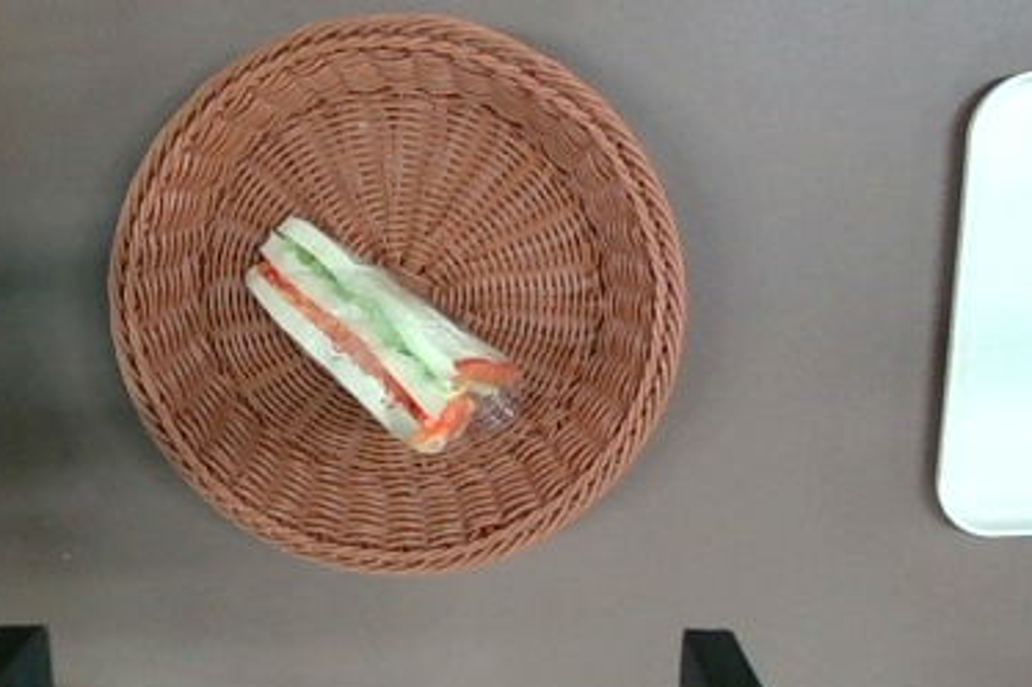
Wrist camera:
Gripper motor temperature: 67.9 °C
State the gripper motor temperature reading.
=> 67.9 °C
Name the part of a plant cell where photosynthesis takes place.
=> Photosynthesis takes place in the chloroplasts.
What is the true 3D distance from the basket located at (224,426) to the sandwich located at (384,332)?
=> 139 mm
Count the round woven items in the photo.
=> There is one round woven item.
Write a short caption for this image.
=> Wrapped sandwich in a wicker basket
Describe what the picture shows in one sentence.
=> A sandwich in clear wrap lies in a round brown wicker basket on a grey surface, with part of a white tray at the right edge.
